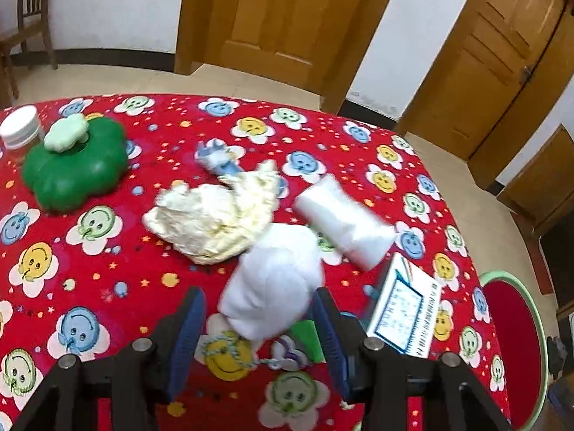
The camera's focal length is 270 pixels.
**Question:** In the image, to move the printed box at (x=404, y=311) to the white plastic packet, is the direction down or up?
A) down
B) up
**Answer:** B)

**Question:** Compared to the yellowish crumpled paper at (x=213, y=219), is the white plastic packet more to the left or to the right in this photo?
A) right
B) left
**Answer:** A)

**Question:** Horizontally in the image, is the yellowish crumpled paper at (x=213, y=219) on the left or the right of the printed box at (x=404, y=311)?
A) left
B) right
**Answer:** A)

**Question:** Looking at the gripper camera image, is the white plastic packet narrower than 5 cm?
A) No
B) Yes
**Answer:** B)

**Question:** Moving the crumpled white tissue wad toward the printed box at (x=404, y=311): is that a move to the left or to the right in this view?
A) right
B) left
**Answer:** A)

